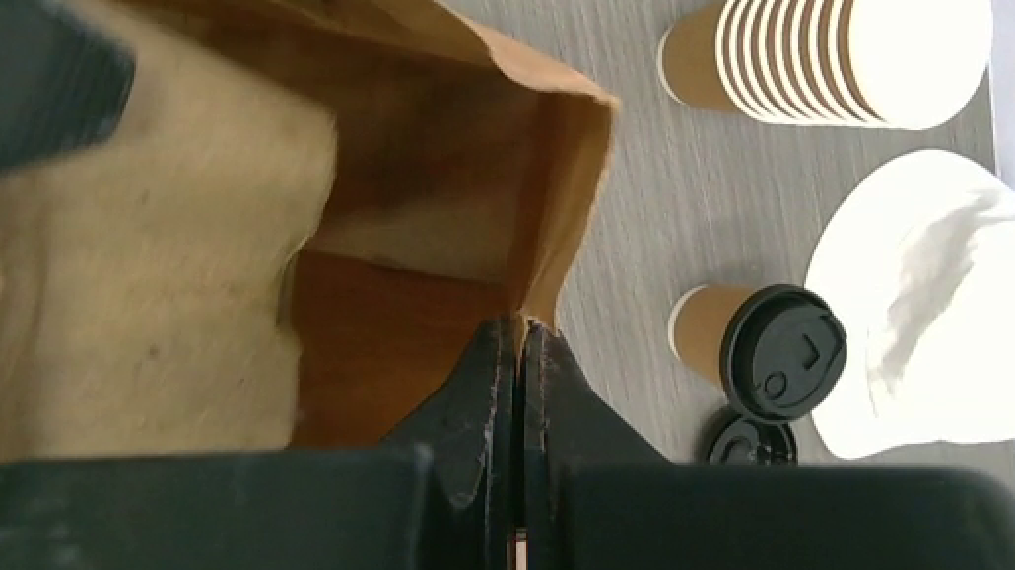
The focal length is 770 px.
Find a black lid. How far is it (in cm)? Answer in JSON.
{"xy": [783, 352], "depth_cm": 46.9}
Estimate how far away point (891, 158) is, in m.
0.62
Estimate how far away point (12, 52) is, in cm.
8.0
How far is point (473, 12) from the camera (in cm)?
47.7
